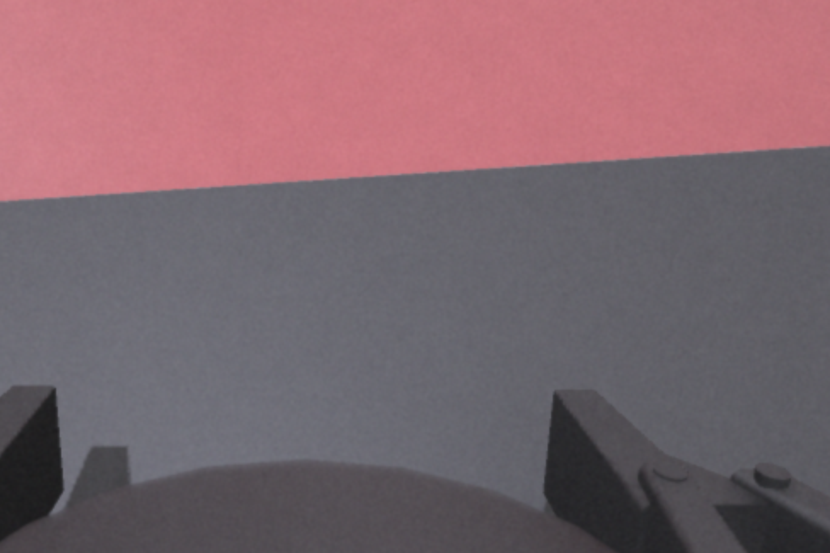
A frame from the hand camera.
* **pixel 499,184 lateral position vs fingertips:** right by 0.055 metres
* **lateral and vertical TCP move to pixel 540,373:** right by 0.056 metres, then up by 0.000 metres
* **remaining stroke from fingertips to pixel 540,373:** 0.031 metres
